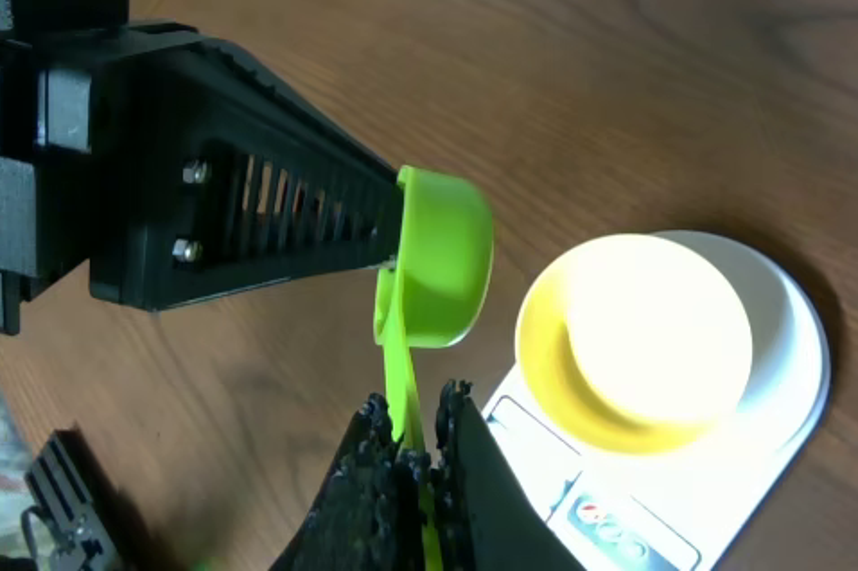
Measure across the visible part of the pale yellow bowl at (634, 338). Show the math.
Real size ≈ 11.7 cm
Edge pixels: (555, 423), (713, 265)
Size in pixels = √((713 − 555)² + (423 − 265)²) = 223 px
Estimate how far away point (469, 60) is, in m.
0.521
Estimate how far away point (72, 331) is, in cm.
66.7
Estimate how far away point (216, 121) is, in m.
0.137
